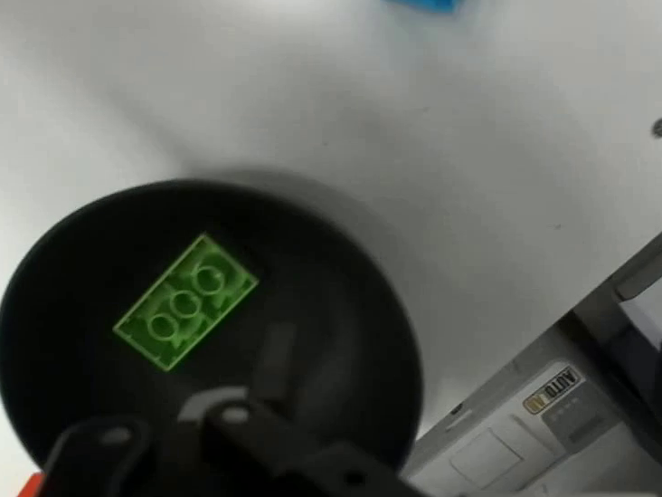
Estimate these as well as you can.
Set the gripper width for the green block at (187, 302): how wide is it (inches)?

roughly 1.3 in

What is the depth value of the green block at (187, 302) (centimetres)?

roughly 29.3 cm

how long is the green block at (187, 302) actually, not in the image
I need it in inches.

roughly 2.3 in

